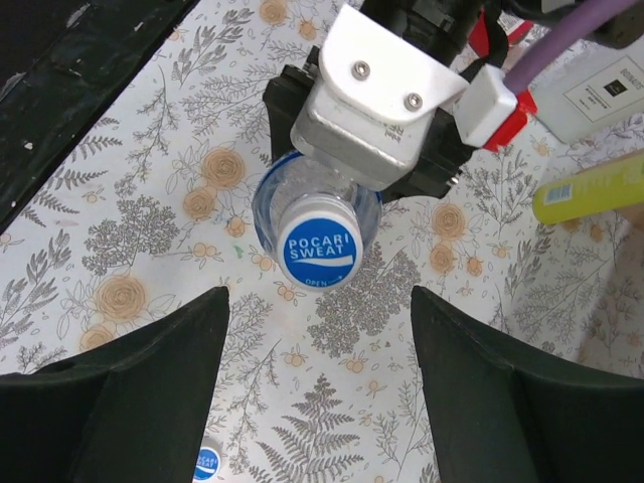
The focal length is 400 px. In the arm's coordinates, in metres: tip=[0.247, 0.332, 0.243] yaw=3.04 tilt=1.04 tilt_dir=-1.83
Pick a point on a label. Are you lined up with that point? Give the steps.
Label: pixel (616, 88)
Where the gripper would land, going straight down: (318, 296)
Gap right in the image ≈ 0.326 m
Gap up in the image ≈ 0.205 m
Image right, in the arm's axes = (cos(yaw), sin(yaw)) = (cos(3.04), sin(3.04)) = (-0.995, 0.101)
Image up, in the arm's axes = (-sin(yaw), cos(yaw)) = (-0.101, -0.995)
Move = gap right × image right + gap up × image up = 0.326 × (-0.995, 0.101) + 0.205 × (-0.101, -0.995) = (-0.345, -0.171) m
New position = tip + move = (0.247, 0.332) + (-0.345, -0.171) = (-0.098, 0.161) m
Distance to move = √((-0.345)² + (-0.171)²) = 0.385 m
Lined up (within 0.02 m)? 0.385 ≥ 0.02, so no
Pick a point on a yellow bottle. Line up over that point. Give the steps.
Yellow bottle: pixel (611, 185)
Where the gripper would land, going straight down: (318, 296)
Gap right in the image ≈ 0.307 m
Gap up in the image ≈ 0.106 m
Image right, in the arm's axes = (cos(yaw), sin(yaw)) = (cos(3.04), sin(3.04)) = (-0.995, 0.101)
Image up, in the arm's axes = (-sin(yaw), cos(yaw)) = (-0.101, -0.995)
Move = gap right × image right + gap up × image up = 0.307 × (-0.995, 0.101) + 0.106 × (-0.101, -0.995) = (-0.316, -0.074) m
New position = tip + move = (0.247, 0.332) + (-0.316, -0.074) = (-0.069, 0.258) m
Distance to move = √((-0.316)² + (-0.074)²) = 0.325 m
Lined up before the move (within 0.02 m)? 0.325 ≥ 0.02, so no
